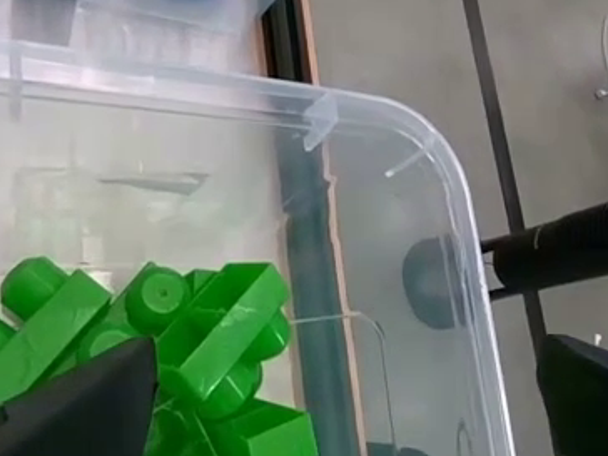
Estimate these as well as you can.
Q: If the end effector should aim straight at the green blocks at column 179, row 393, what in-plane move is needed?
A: left 5.0 centimeters / down 5.5 centimeters
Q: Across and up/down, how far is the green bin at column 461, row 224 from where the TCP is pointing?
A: right 4.8 centimeters / up 0.8 centimeters
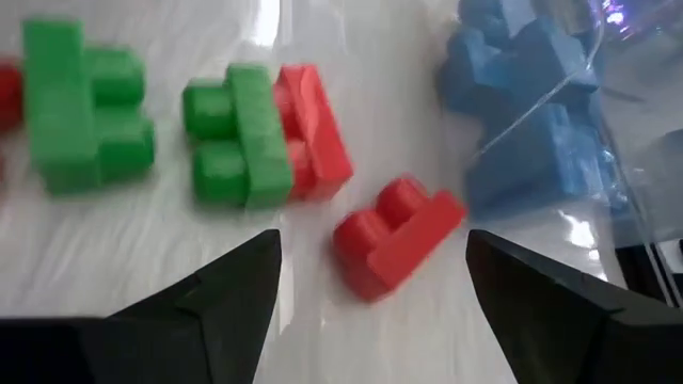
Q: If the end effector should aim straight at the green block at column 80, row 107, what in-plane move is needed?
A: left 10.8 centimeters / up 4.1 centimeters
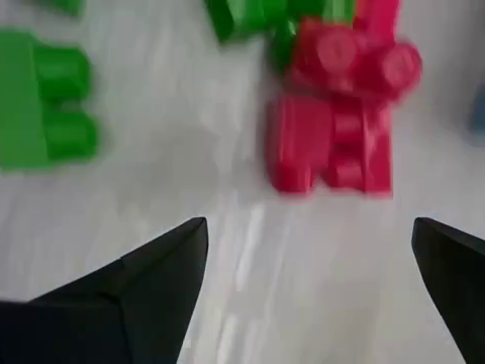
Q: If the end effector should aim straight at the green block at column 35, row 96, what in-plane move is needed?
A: left 12.2 centimeters / up 4.0 centimeters
